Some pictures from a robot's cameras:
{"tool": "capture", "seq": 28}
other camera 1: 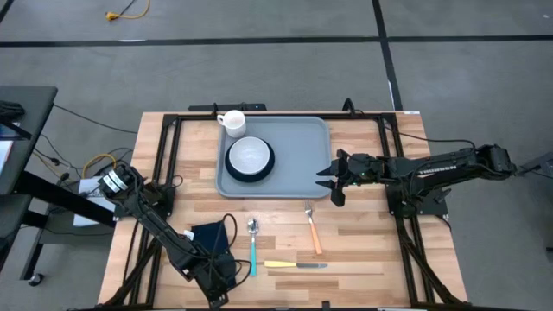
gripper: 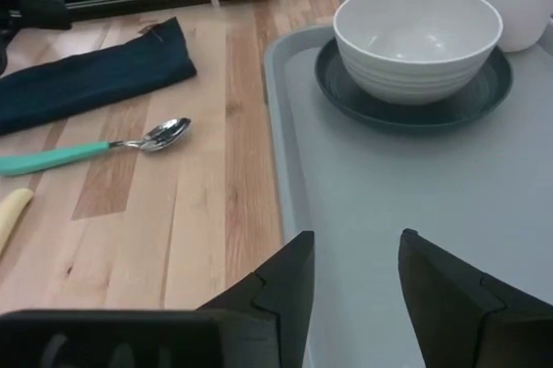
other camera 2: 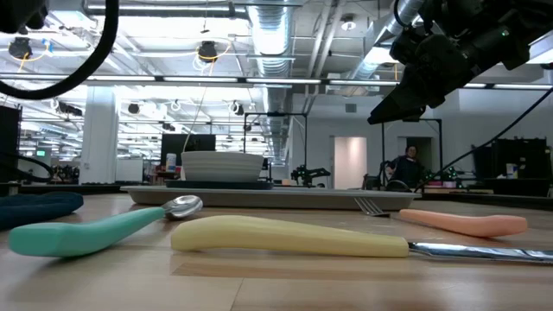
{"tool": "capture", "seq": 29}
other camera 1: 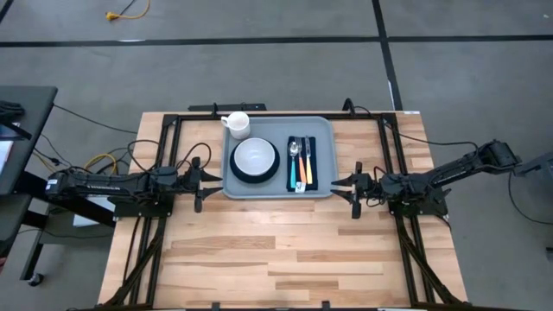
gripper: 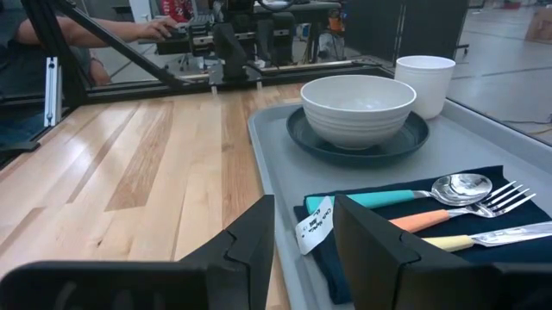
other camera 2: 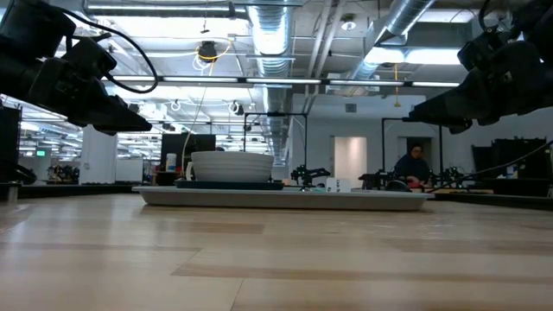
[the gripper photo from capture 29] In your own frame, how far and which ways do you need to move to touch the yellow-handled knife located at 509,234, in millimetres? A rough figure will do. To get to the yellow-handled knife located at 509,234: 195 millimetres right, 96 millimetres down and 111 millimetres forward.
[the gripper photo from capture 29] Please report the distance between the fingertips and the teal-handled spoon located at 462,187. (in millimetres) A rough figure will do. Close to 256 millimetres.
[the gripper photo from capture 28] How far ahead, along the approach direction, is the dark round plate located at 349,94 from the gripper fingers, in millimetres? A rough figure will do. Close to 269 millimetres.
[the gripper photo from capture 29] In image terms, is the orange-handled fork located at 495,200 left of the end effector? no
